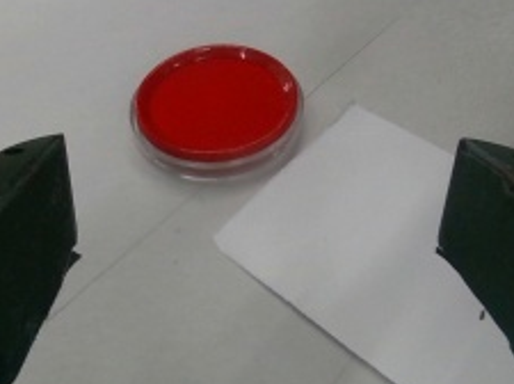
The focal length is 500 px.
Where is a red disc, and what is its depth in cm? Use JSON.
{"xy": [218, 97], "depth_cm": 22.8}
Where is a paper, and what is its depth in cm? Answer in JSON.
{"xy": [332, 236], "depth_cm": 19.3}
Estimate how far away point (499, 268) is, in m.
0.072
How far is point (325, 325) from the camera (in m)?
0.171
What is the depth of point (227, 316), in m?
0.176
